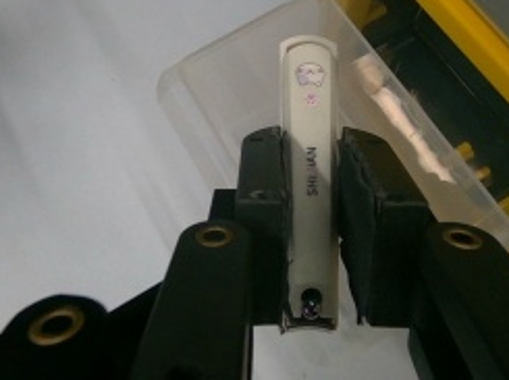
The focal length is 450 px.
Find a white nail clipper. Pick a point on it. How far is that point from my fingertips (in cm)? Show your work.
Where the fingertips would meet: at (300, 165), depth: about 11.2 cm
White nail clipper: at (306, 50), depth: about 9.6 cm
Ahead = object depth - fingertip depth = 9.6 - 11.2 = -1.6 cm
Right of the fingertips: about 0.0 cm
Down from the fingertips: about -2.5 cm
Straight-line distance = sqrt(ahead^2 + right^2 + down^2) = sqrt((-1.6)^2 + 0.0^2 + (-2.5)^2) = 3.0 cm
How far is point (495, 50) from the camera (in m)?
0.152
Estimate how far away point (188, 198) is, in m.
0.257
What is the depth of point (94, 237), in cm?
25.0
